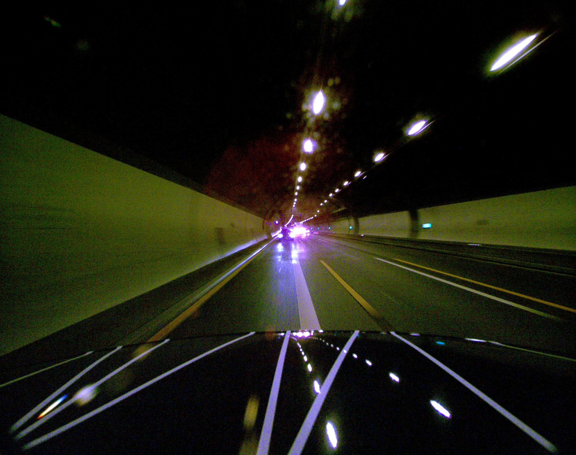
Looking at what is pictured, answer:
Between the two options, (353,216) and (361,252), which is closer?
(361,252)

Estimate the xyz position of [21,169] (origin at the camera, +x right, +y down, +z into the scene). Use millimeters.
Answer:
(-3728, -839, 2812)

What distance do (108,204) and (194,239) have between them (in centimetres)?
384

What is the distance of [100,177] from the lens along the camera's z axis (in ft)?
13.0

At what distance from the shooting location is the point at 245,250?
15.3m

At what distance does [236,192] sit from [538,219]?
16.5 metres

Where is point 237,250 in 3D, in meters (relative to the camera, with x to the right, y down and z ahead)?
(-3.41, 1.37, 13.29)

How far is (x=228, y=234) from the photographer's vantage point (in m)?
12.4

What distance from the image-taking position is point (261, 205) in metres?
22.1

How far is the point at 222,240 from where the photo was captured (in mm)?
11241

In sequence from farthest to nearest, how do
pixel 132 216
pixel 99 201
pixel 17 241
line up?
pixel 132 216, pixel 99 201, pixel 17 241

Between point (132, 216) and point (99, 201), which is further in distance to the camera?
point (132, 216)

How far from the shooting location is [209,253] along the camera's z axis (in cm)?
912

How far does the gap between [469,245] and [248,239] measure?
16.8 m

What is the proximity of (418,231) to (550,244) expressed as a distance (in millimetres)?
10355

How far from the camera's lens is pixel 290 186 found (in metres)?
26.9

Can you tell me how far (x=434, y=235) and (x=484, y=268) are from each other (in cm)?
1211

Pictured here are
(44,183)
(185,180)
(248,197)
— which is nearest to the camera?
(44,183)

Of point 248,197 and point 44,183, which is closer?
point 44,183

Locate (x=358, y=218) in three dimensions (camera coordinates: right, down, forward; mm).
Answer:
(12608, -2040, 36745)

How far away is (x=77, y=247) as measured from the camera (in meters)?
3.60

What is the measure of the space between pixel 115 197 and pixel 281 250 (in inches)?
463

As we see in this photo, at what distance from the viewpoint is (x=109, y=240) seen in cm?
424
